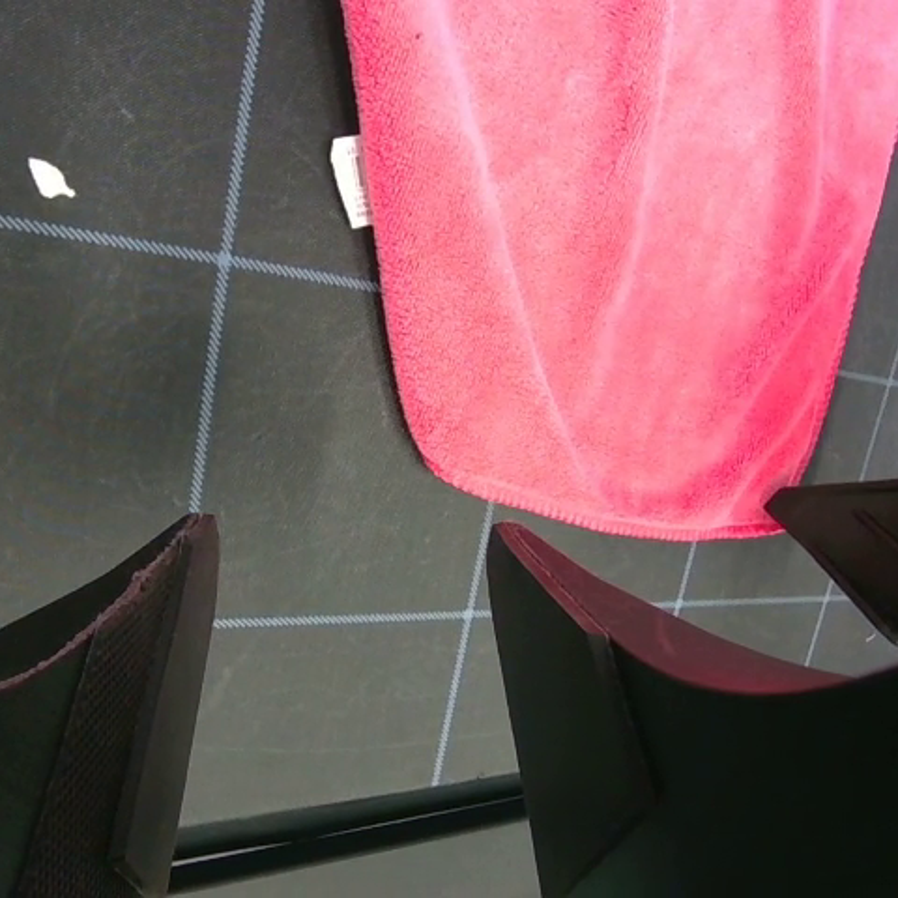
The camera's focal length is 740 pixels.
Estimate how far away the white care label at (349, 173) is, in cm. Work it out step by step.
Actual size: about 2.6 cm
Edges: (344, 137), (357, 229)
Size in pixels = sqrt((357 - 344)^2 + (229 - 137)^2) = 93 px
Distance = focal length * actual size / size in pixels = 740 * 2.6 / 93 = 20.7 cm
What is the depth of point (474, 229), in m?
0.225
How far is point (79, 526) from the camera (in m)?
0.203
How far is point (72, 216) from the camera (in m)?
0.185
